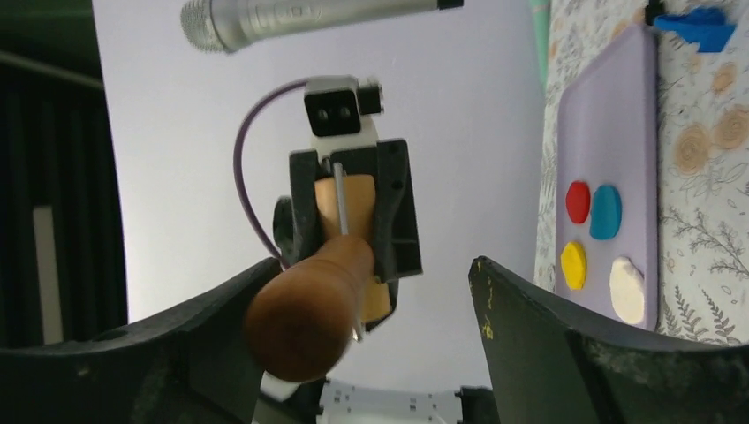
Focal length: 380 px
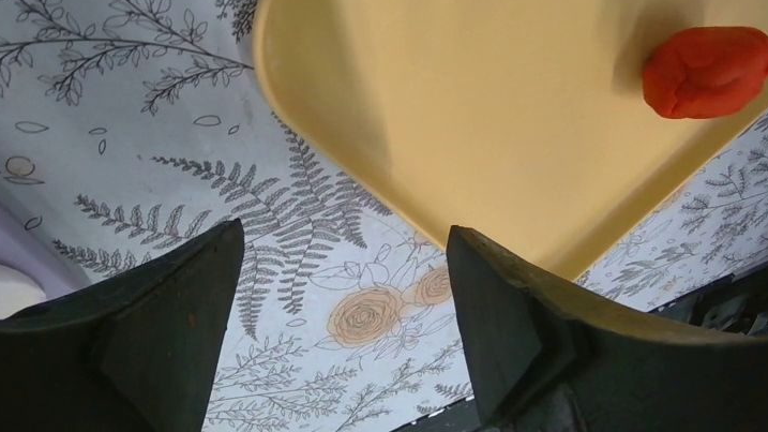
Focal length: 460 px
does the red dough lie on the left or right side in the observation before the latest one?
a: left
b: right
b
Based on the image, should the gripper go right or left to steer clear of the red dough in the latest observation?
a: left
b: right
a
